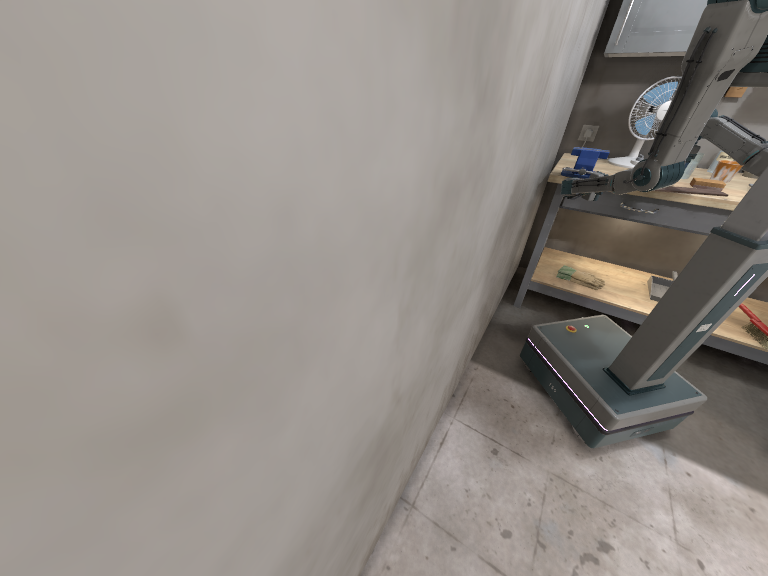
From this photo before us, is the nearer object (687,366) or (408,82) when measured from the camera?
(408,82)

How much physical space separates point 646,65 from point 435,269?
1966 mm

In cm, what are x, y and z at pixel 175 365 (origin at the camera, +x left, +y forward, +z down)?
(11.4, 15.5, 4.2)

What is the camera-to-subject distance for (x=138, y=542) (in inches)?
6.81

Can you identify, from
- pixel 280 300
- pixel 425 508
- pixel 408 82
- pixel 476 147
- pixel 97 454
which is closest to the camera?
pixel 97 454

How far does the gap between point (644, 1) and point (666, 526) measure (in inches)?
81.47

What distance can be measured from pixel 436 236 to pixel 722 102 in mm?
2041

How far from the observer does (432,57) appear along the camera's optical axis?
0.27m

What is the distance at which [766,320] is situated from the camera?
4.938 ft

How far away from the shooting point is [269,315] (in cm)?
20.1

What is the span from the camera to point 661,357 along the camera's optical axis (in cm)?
100.5

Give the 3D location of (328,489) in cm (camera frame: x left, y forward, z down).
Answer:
(8.0, 41.2, 29.2)

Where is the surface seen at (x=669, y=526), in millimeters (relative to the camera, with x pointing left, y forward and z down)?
(-1004, 999, 839)

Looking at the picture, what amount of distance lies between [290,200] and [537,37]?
0.66m

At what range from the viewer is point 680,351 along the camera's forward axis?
3.292 ft

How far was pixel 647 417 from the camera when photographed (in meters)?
1.09

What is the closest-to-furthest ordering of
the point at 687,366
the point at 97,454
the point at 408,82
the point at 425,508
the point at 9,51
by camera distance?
the point at 9,51
the point at 97,454
the point at 408,82
the point at 425,508
the point at 687,366

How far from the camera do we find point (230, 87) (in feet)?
0.44

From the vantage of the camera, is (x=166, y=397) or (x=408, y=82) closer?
(x=166, y=397)

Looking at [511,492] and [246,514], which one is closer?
[246,514]

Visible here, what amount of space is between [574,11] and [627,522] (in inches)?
64.29

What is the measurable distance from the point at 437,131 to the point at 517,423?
1366mm

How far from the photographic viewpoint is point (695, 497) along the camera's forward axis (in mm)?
1069
